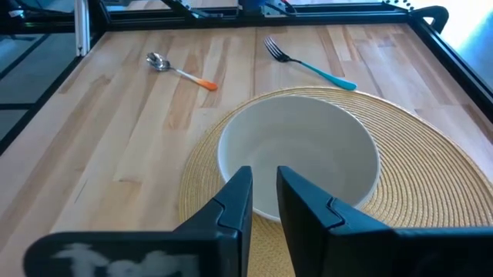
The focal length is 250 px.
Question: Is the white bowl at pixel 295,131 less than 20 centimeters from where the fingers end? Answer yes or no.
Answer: No.

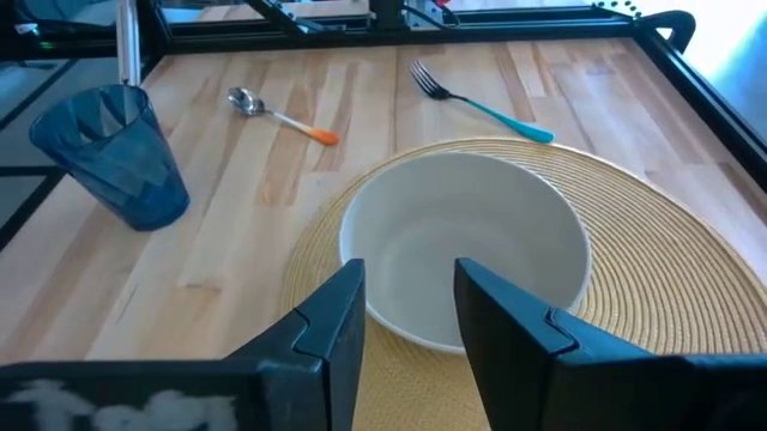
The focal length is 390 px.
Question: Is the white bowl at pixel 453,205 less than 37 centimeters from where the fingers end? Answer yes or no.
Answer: Yes.

